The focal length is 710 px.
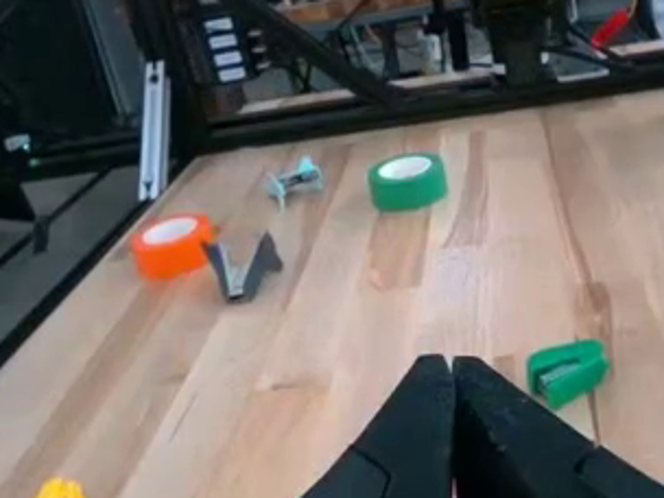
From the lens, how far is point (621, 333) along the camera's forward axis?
36.3 centimetres

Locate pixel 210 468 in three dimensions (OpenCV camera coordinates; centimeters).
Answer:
(-5.7, 10.5, 34.5)

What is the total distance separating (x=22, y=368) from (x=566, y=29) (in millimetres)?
568

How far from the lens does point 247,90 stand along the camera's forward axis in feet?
2.806

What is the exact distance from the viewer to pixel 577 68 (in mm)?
727

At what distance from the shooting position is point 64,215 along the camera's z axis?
79.4 centimetres

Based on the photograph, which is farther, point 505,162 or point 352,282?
point 505,162

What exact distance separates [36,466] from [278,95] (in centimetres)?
57.0

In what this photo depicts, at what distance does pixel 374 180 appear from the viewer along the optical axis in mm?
571

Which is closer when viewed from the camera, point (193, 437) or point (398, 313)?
point (193, 437)

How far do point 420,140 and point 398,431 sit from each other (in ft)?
2.086

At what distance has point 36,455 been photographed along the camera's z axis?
38.6 cm

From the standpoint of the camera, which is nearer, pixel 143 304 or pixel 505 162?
pixel 143 304

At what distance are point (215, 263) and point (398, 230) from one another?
0.135 meters

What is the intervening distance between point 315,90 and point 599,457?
808mm

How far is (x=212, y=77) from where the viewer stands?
821 mm

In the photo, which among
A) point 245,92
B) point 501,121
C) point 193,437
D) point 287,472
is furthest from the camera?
point 245,92

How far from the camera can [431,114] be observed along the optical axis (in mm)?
741

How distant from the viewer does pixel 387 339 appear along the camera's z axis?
1.334 feet

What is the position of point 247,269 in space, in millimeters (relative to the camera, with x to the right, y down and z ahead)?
(-55, 14, 489)

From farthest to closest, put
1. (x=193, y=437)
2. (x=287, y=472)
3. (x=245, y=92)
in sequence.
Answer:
(x=245, y=92)
(x=193, y=437)
(x=287, y=472)

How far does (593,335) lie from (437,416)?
0.313 m

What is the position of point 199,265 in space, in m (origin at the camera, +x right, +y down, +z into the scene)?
(-0.098, 0.013, 0.548)
